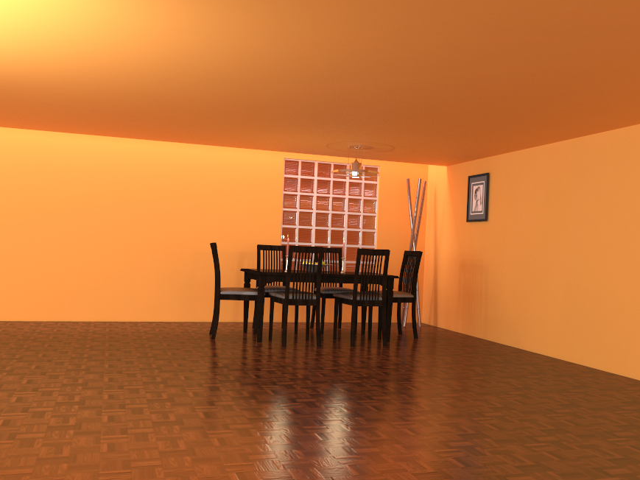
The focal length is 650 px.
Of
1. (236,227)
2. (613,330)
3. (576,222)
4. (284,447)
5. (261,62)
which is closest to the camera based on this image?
(284,447)

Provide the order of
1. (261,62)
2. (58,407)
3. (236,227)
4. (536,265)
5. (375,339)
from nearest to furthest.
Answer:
(58,407)
(261,62)
(536,265)
(375,339)
(236,227)

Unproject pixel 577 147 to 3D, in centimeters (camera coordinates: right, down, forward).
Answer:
(197, -71, 499)

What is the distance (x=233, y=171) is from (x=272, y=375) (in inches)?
124

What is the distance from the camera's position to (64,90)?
13.5 ft

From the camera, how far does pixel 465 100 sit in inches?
155

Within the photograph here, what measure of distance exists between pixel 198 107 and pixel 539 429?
9.74 ft

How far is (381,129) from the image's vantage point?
5.02 meters

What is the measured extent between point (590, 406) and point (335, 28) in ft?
7.78

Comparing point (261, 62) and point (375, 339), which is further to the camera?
point (375, 339)

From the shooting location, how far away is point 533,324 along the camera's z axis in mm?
5401

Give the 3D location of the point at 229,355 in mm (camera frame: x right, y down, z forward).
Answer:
(-640, 820, 4611)

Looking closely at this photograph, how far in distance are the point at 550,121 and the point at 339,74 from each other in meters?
1.74

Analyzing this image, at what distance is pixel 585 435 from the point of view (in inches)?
114

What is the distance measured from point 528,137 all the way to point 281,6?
121 inches

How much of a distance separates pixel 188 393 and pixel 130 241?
3.26 metres

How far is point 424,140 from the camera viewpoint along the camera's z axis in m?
5.43

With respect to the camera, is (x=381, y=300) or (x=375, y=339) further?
(x=375, y=339)

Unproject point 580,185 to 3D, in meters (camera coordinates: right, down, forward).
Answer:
(1.97, -0.41, 4.93)

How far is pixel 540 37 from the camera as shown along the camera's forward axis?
2.76m

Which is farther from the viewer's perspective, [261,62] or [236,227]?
[236,227]

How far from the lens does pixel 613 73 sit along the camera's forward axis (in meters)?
3.25

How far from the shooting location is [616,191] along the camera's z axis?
180 inches
